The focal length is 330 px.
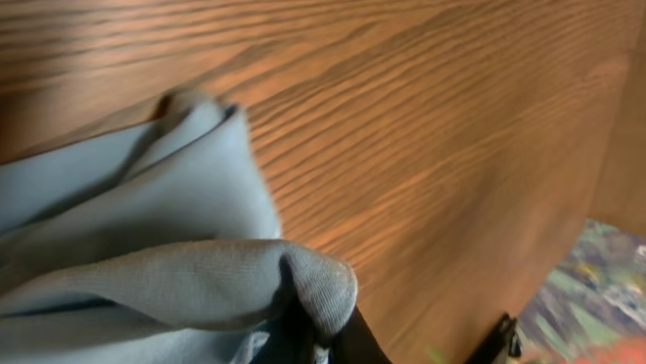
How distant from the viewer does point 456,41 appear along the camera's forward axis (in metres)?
0.25

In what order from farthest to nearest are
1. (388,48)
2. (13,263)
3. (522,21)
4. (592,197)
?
(592,197), (522,21), (388,48), (13,263)

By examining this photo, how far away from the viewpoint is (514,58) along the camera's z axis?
32.2 centimetres

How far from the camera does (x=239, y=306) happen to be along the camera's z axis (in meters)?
0.09

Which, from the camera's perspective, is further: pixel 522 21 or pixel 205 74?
pixel 522 21

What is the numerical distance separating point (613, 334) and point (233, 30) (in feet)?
3.78

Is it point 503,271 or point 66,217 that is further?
point 503,271

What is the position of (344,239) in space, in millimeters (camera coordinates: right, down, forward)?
(16, 41, 237)

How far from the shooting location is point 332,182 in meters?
0.21

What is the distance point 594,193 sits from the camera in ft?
2.45

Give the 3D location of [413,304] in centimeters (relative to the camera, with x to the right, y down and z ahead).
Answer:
(9.1, 12.3, 33.3)

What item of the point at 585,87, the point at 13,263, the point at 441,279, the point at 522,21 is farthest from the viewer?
the point at 585,87

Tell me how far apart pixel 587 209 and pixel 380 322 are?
706mm

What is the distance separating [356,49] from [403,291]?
22.4 cm

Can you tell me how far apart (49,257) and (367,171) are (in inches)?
6.90

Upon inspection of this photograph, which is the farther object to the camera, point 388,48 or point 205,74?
point 388,48

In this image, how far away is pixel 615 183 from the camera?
72.4cm

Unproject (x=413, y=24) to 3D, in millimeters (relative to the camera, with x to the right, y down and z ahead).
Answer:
(60, -105, 219)

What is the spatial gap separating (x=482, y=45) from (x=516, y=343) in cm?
50.5

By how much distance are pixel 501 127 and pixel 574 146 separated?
0.30 m

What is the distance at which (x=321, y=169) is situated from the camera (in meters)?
0.20

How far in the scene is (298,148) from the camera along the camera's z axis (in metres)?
0.19

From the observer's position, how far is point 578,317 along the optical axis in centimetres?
89.4
